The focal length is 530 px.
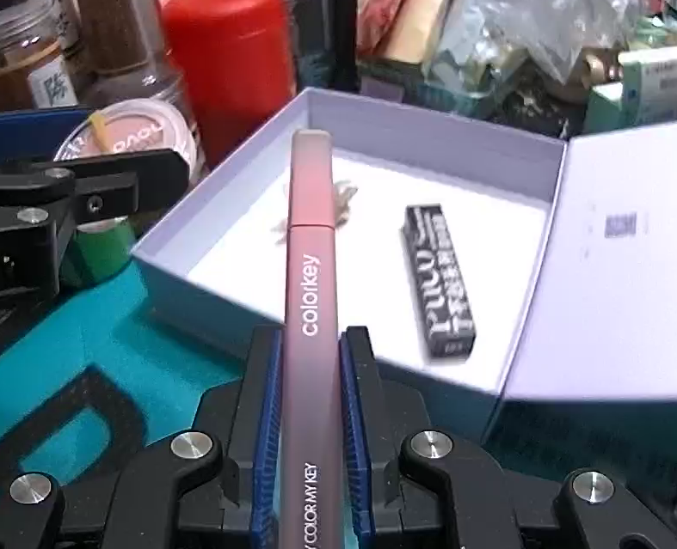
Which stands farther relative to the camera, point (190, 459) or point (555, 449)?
point (555, 449)

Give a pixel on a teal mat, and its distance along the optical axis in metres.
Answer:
[46,388], 0.295 metres

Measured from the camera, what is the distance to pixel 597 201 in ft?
0.943

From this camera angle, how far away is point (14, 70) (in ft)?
0.849

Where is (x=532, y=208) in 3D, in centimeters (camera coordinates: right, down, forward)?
(15.0, -4.8, 39.0)

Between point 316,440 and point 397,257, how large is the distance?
259mm

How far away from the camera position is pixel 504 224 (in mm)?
380

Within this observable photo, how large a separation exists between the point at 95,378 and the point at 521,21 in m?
0.447

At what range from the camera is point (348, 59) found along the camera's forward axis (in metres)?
0.489

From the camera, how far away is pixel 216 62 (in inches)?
14.16

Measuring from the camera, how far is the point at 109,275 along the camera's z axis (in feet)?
1.177

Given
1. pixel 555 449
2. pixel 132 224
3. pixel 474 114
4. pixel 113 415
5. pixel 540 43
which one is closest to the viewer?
pixel 555 449

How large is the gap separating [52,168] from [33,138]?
0.220 feet

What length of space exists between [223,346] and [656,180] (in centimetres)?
28.0

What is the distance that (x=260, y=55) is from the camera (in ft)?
1.214

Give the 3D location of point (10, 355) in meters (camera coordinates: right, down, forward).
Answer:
(-0.224, 0.063, 0.314)

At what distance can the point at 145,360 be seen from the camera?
1.026 ft

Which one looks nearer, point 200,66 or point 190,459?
point 190,459
